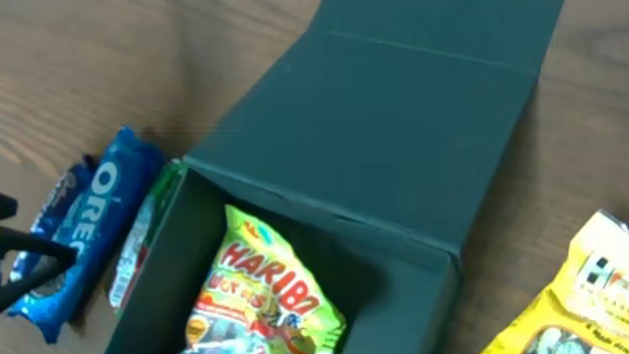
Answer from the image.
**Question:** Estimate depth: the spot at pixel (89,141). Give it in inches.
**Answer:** The spot at pixel (89,141) sits about 20.7 inches away.

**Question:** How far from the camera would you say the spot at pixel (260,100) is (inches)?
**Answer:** Somewhere near 16.3 inches.

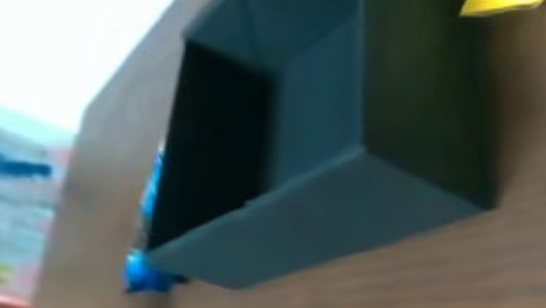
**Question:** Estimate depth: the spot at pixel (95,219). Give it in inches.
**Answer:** The spot at pixel (95,219) sits about 30.4 inches away.

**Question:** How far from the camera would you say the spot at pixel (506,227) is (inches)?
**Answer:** Somewhere near 8.9 inches.

